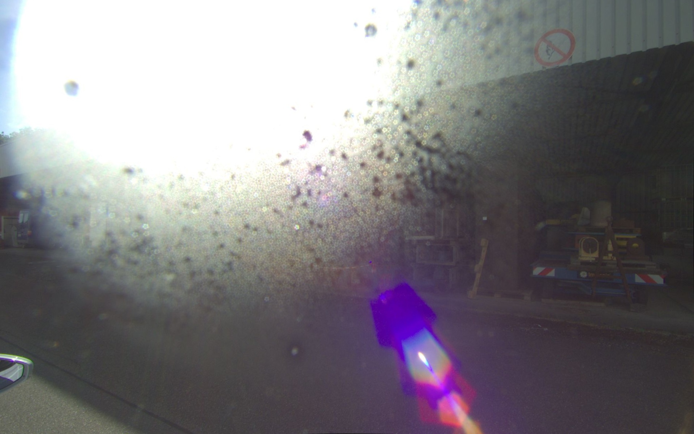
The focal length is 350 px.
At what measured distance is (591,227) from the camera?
8.90m

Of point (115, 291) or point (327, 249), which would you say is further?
point (327, 249)

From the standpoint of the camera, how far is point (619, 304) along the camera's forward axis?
6.71 meters

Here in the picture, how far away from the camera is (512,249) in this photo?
23.2 ft

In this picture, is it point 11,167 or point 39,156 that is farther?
point 11,167

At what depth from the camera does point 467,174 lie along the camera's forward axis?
19.5 m

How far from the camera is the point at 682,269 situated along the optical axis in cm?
911

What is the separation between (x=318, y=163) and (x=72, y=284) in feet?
40.3

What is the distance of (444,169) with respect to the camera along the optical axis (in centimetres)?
1827

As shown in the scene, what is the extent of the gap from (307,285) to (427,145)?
9.39m

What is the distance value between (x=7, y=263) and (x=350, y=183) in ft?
56.2

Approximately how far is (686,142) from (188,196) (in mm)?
19545

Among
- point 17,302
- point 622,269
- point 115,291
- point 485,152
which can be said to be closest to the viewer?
point 622,269

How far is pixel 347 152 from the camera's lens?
1679cm

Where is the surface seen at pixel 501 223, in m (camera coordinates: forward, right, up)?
(7.08, 3.08, 0.01)

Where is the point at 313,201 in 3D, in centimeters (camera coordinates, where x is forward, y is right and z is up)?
(2618, -250, 153)

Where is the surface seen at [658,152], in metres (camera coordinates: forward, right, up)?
(13.73, 12.04, 2.66)

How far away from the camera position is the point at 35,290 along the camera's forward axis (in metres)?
7.98

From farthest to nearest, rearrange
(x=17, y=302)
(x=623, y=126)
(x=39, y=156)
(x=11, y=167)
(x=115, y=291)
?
(x=11, y=167), (x=39, y=156), (x=623, y=126), (x=115, y=291), (x=17, y=302)

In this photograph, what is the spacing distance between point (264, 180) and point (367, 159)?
1007 cm

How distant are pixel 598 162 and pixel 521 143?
4.94 m

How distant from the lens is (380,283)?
6.51 meters

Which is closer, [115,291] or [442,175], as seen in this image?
[115,291]
